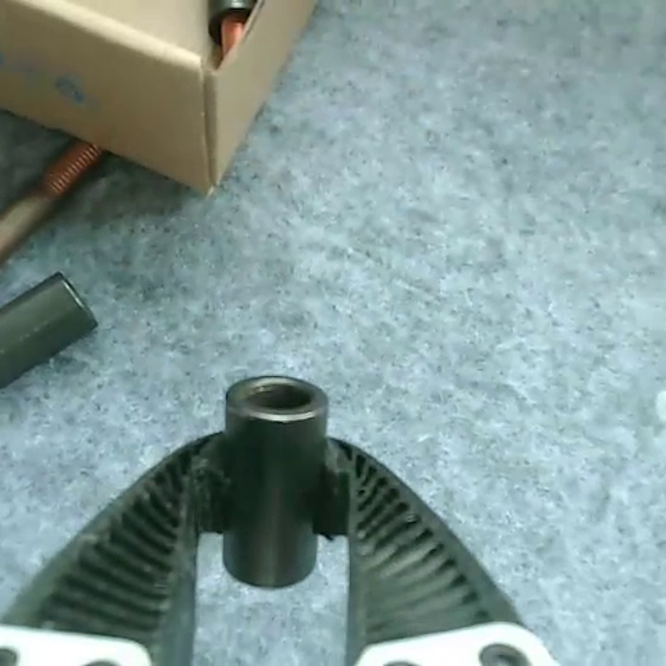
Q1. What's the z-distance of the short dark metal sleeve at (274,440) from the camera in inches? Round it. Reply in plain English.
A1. The short dark metal sleeve at (274,440) sits 4 inches from the camera.

